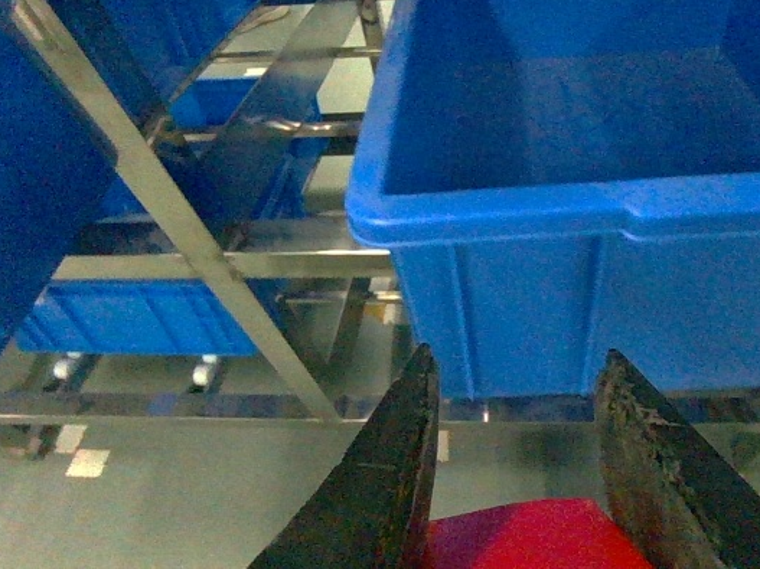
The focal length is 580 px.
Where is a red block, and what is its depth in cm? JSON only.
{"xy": [531, 536], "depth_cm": 8.4}
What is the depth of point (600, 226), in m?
0.233
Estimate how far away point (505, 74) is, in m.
0.655
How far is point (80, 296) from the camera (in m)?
0.805
